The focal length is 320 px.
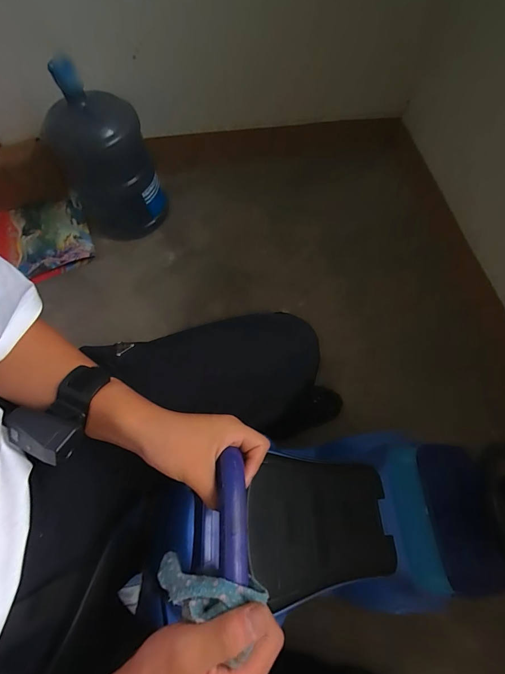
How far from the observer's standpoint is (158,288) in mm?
1089

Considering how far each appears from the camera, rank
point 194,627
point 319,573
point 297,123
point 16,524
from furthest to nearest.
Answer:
point 297,123
point 319,573
point 16,524
point 194,627

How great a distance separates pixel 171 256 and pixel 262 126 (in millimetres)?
543

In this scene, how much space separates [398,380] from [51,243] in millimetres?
1188

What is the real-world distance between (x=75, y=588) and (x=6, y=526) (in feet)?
0.334

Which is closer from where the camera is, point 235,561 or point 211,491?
point 235,561

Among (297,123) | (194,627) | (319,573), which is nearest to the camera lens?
(194,627)

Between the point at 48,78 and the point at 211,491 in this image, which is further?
the point at 48,78

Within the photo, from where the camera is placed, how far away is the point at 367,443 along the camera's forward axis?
614mm

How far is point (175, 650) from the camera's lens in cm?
22.6

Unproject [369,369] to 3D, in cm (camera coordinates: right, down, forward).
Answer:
(29.3, 7.8, 79.9)

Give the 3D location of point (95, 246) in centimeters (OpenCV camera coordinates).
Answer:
(-55.2, -32.0, 111.5)

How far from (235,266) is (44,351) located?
2.536 ft

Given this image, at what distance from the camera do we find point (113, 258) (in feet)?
3.657

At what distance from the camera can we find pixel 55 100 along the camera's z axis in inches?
31.50

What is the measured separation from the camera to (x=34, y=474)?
29.9 cm

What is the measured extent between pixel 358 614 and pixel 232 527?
667 mm

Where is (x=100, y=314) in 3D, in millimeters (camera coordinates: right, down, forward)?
(-517, -81, 1090)

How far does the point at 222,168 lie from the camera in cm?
122.5

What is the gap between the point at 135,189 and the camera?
3.220ft

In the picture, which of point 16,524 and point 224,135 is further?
point 224,135

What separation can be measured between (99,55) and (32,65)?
24.1cm

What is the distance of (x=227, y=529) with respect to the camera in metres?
0.258
